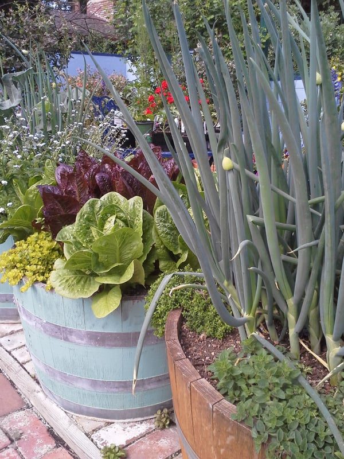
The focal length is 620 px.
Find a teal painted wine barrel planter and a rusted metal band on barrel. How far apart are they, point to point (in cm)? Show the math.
Teal painted wine barrel planter: pixel (94, 356), depth ≈ 205.0 cm
Rusted metal band on barrel: pixel (86, 333), depth ≈ 202.2 cm
Offset across the image ≈ 8.2 cm
Depth offset = 205.0 - 202.2 = 2.8 cm
Total distance = √(offset across the image² + depth offset²) = √(8.2² + 2.8²) = 8.7 cm
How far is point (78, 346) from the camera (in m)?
2.051
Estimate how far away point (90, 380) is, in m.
2.108
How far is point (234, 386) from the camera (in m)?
1.581
